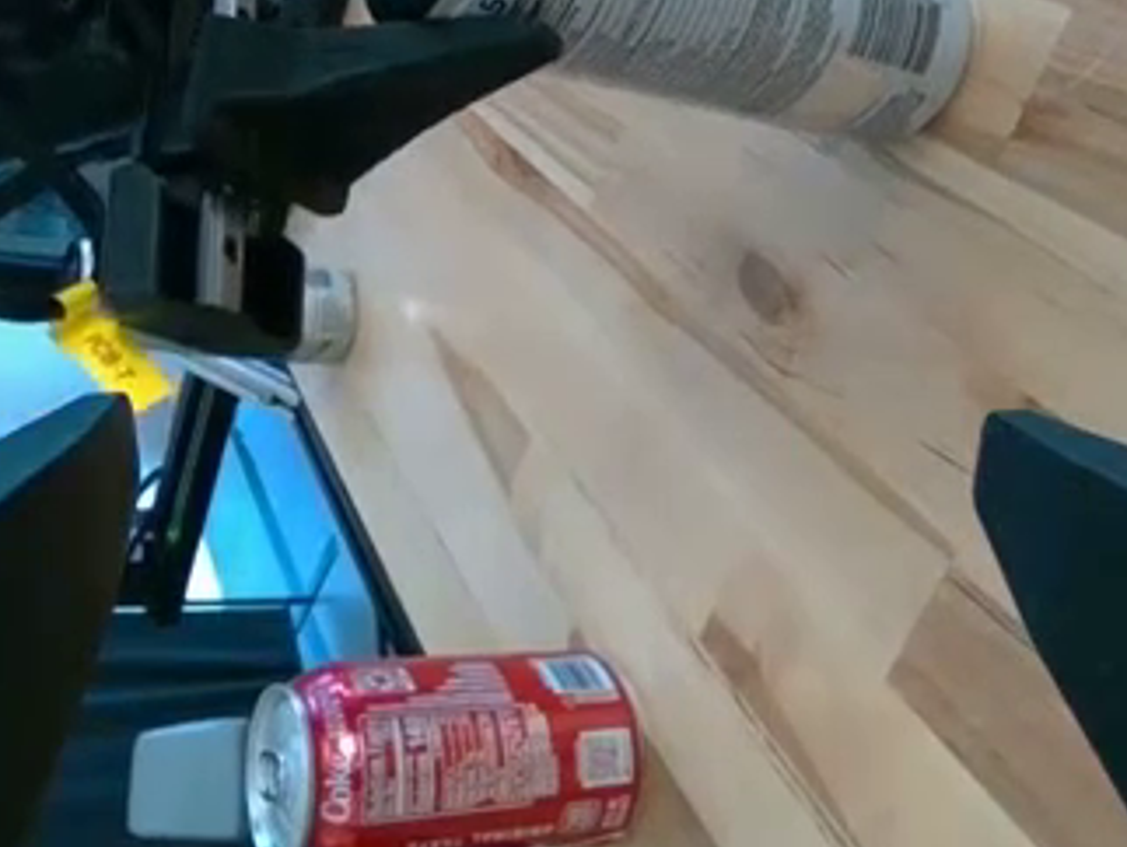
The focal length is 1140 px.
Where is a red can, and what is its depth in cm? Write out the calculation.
Pixel: (435, 764)
Edge pixels: (249, 775), (637, 761)
Size in the image = √((637 - 249)² + (775 - 761)²) = 388 px
True size ≈ 12.9 cm
Distance = focal length · true size / size in the image = 1140 · 12.9 / 388 = 37.9 cm
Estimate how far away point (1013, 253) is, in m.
0.29
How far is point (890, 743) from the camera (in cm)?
30.1
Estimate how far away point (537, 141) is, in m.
0.50
